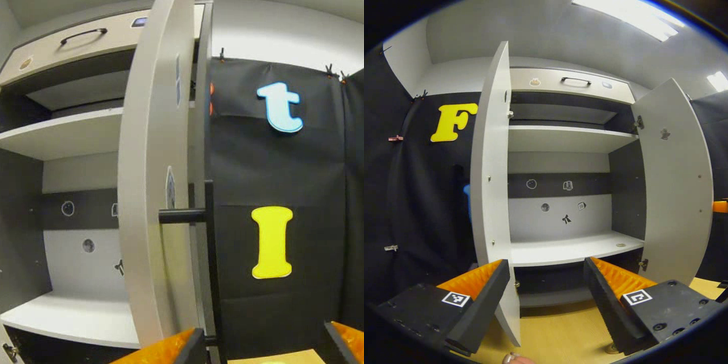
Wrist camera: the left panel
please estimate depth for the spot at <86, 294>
about 0.316 meters
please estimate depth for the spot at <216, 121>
about 0.555 meters
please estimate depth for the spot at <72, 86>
about 0.293 meters
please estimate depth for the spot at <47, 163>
about 0.348 meters
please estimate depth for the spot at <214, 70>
about 0.575 meters
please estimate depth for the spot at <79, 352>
about 0.285 meters
